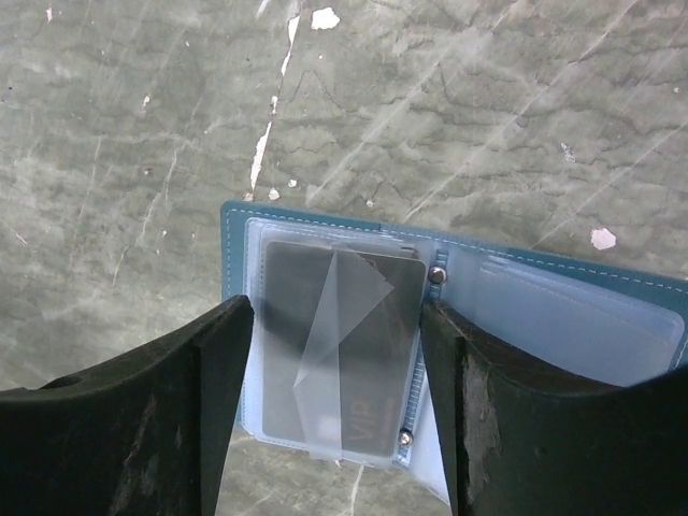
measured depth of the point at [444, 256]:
6 inches
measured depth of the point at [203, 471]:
4 inches
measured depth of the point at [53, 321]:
8 inches
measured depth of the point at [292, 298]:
6 inches
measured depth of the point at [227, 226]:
6 inches
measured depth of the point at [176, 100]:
6 inches
